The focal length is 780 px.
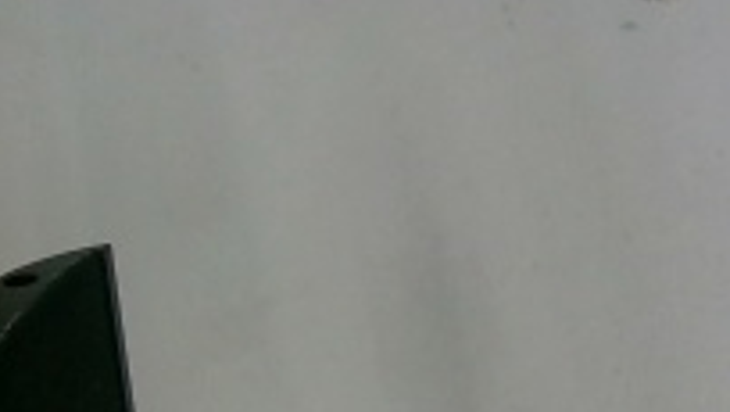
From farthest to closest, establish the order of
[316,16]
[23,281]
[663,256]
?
[316,16], [663,256], [23,281]

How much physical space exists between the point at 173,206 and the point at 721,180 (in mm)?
178

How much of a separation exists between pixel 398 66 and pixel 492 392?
11.0cm

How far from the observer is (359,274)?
0.25 m

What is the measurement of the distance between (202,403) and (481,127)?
125 millimetres

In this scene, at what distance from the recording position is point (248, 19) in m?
0.27

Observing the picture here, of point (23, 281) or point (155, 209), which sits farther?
point (155, 209)

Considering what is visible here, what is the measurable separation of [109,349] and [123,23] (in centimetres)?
19.5

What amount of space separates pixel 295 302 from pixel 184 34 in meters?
0.10

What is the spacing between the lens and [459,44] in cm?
26.1

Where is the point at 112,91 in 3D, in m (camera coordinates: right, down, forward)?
(-0.084, -0.038, 0.264)

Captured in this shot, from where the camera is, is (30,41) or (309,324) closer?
(309,324)

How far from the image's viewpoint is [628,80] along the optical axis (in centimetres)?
25.6

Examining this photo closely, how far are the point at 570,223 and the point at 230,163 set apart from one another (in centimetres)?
11.2

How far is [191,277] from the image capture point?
251 mm

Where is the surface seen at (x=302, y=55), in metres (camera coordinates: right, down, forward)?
(-0.021, -0.050, 0.263)

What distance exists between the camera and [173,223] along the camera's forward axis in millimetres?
254

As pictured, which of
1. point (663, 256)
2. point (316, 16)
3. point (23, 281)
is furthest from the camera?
point (316, 16)

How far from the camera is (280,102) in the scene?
0.26 meters

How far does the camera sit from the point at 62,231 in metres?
0.26

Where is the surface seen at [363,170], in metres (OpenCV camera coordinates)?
(0.000, -0.012, 0.255)

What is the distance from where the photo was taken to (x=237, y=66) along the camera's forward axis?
26.4 centimetres
